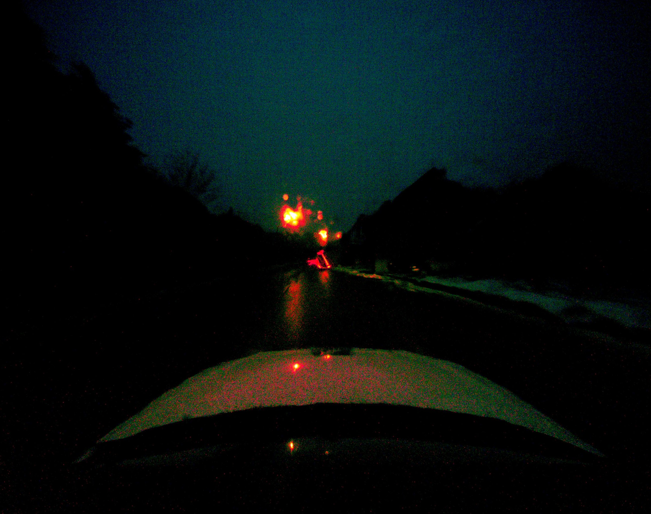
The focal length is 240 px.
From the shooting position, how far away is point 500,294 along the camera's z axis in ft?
27.9

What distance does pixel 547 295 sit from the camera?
7771 mm

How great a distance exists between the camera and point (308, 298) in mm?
9282

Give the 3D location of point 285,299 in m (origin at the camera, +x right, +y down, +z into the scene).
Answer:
(-1.63, 1.59, 8.98)

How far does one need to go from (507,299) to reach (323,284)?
27.8 ft

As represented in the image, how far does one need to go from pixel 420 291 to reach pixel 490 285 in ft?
9.25

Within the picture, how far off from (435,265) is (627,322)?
1218cm

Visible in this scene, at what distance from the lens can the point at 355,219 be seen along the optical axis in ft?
117

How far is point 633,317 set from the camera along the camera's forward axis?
521 centimetres

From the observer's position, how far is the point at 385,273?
20343mm

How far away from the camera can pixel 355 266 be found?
3053 centimetres

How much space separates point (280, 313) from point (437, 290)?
699 cm

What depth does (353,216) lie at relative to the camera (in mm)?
36198

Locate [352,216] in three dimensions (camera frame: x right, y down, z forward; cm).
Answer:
(331, -577, 3621)

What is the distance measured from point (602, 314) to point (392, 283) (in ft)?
29.0

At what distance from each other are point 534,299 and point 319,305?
651cm

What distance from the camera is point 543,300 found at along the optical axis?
712cm

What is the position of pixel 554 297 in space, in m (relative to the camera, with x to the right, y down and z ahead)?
(6.84, 1.26, 7.41)
